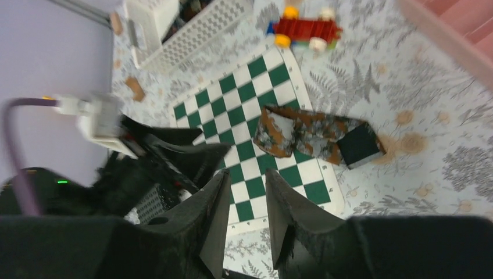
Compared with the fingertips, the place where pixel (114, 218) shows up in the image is lower.
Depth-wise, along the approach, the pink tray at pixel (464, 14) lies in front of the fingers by 0.258 metres.
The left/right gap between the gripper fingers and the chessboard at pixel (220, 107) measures 0.061 metres left.
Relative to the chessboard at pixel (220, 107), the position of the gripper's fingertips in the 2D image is lower.
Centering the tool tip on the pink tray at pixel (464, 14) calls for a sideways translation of 0.284 metres right.
